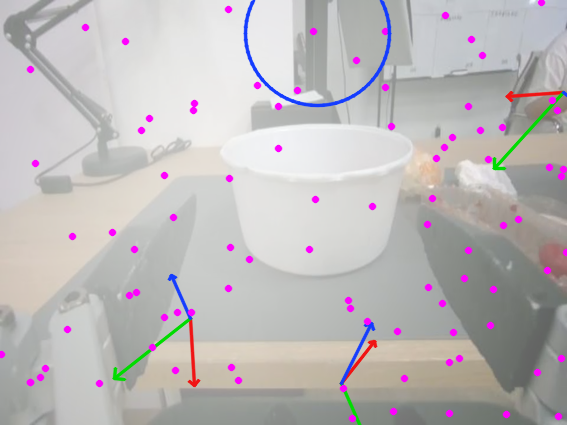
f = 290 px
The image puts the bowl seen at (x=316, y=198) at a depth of 0.261 m.
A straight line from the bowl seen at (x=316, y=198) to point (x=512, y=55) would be 3.374 m long.
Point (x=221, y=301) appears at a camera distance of 0.289 m.
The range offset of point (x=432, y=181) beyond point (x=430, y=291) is 0.144 m.
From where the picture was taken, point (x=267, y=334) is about 0.255 m away.
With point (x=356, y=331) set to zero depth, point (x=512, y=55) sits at 2.403 m.
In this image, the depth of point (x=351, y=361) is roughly 0.235 m.
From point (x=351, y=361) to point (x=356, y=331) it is 0.023 m.
